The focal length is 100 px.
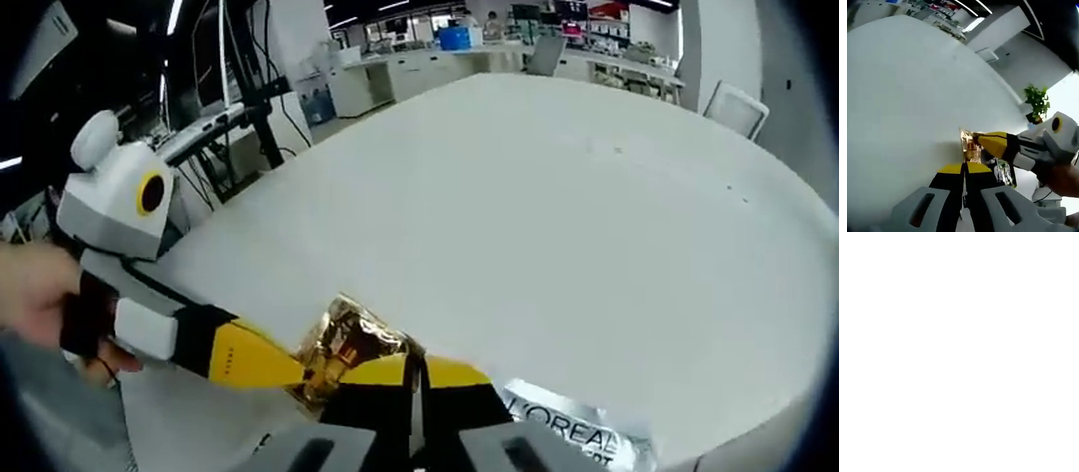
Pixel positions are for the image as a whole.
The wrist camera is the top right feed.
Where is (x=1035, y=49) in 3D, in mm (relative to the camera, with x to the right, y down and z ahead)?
(2104, -1946, 1901)

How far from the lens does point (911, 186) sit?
0.08m

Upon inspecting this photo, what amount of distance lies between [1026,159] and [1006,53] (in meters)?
3.42

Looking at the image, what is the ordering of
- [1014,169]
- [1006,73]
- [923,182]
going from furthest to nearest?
[1006,73]
[1014,169]
[923,182]

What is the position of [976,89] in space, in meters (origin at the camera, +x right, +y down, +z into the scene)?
(0.044, -0.087, 0.331)

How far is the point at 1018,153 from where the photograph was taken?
11.9 centimetres

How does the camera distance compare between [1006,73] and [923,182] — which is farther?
[1006,73]

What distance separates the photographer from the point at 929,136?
13.1cm

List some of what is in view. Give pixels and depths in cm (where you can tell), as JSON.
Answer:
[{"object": "gold foil sachet", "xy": [969, 145]}, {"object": "white table", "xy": [882, 111], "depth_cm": 9.9}, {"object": "green potted plant", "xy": [1038, 100], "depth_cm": 80.4}, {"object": "dark printed packet", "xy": [1004, 172], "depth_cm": 19.9}]

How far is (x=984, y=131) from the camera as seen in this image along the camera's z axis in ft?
0.76

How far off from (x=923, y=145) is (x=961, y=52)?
568 millimetres

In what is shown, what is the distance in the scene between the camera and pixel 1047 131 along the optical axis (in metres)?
0.13

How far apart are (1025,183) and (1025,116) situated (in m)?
0.88

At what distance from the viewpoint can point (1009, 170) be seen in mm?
216

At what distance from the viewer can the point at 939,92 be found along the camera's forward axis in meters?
0.19

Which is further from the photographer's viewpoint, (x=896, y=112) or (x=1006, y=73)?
(x=1006, y=73)

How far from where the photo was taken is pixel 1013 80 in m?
2.42

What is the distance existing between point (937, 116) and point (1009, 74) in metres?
2.95
